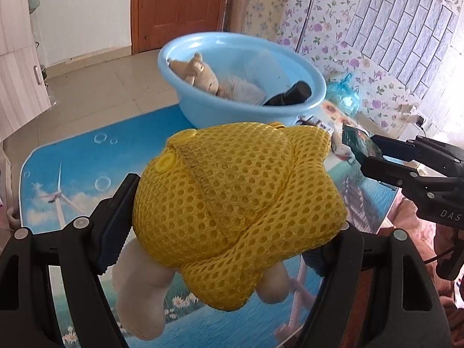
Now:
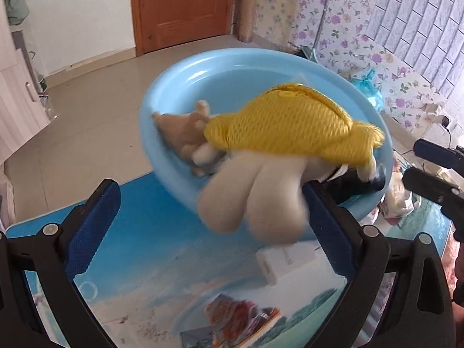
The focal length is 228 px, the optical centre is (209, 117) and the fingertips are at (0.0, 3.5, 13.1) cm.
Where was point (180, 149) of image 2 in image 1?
[184, 78]
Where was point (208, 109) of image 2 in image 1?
[201, 57]
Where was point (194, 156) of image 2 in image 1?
[193, 81]
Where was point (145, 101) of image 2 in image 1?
[162, 53]
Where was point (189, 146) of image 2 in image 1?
[190, 77]
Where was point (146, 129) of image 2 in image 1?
[163, 65]
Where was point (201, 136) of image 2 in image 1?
[197, 71]
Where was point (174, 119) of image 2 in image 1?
[180, 63]
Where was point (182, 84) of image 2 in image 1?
[183, 50]
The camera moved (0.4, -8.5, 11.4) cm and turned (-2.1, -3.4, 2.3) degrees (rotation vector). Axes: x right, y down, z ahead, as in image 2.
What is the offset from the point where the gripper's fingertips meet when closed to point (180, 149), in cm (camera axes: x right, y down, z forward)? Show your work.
In image 1: (184, 78)
Lens distortion: small
Without the rotation = (184, 78) rotated by (2.1, 3.4, -2.3) degrees = (196, 70)
Parallax in y = 70 - 149 = -79 px
Pixels from centre = 70 - 117 = -47 px
Depth = (focal length × move down - pixels from centre × move ahead) / parallax = (228 × (-8.5) - (-47) × 11.4) / (-79) = (-1938 - (-535.8)) / (-79) = -1402.2 / (-79) = 17.7 cm
Right of the camera = (x - centre x) × depth / focal length = (180 - 209) × 17.7 / 228 = -2.3 cm
Down from the camera = (y - centre y) × depth / focal length = (149 - 117) × 17.7 / 228 = 2.5 cm
Offset = (right, down, depth) - fingertips = (-2.3, 2.5, 17.7) - (0.0, 3.5, 13.1) = (-2.3, -1.0, 4.6) cm
Between the fingers? no
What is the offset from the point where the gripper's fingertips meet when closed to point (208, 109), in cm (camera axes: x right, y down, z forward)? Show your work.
In image 1: (201, 57)
Lens distortion: small
Without the rotation = (201, 57) rotated by (2.1, 3.4, -2.3) degrees = (212, 48)
Parallax in y = 48 - 109 = -61 px
Pixels from centre = 48 - 117 = -69 px
Depth = (focal length × move down - pixels from centre × move ahead) / parallax = (228 × (-8.5) - (-69) × 11.4) / (-61) = (-1938 - (-786.6)) / (-61) = -1151.4 / (-61) = 18.9 cm
Right of the camera = (x - centre x) × depth / focal length = (208 - 209) × 18.9 / 228 = -0.1 cm
Down from the camera = (y - centre y) × depth / focal length = (109 - 117) × 18.9 / 228 = -0.7 cm
Offset = (right, down, depth) - fingertips = (-0.1, -0.7, 18.9) - (0.0, 3.5, 13.1) = (-0.1, -4.2, 5.8) cm
Between the fingers? no
